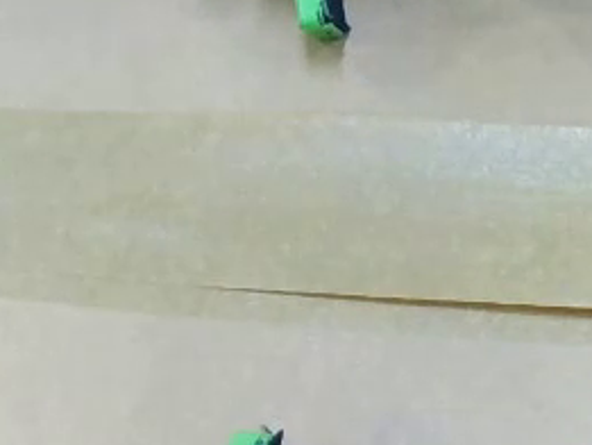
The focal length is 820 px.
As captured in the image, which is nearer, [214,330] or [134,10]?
[214,330]

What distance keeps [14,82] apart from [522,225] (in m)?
0.151

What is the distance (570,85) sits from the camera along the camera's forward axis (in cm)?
19.9

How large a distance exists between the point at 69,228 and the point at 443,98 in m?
0.099

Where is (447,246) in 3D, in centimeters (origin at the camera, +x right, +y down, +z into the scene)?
(3.4, 0.5, 18.0)

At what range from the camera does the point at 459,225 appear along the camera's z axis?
0.598ft

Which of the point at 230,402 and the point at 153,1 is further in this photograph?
the point at 153,1

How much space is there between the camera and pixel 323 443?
6.33 inches

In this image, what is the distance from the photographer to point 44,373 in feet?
0.592

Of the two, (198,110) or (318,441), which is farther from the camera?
(198,110)

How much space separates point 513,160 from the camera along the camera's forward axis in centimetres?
18.9

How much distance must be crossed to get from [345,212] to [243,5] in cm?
7.9

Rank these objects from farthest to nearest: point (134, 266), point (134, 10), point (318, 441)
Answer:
point (134, 10), point (134, 266), point (318, 441)

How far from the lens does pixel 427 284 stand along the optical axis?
0.176 meters

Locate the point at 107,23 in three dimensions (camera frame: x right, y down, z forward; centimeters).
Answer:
(-5.8, -5.9, 24.0)

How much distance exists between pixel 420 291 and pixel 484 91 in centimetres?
5.9

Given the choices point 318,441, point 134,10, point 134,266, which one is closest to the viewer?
point 318,441

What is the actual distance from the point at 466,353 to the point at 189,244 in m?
0.069

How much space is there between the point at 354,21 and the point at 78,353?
115 mm

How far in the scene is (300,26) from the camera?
0.211m

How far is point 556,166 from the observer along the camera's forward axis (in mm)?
186

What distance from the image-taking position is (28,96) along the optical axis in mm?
229

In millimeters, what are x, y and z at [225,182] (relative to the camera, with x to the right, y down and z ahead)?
(-17, -10, 200)
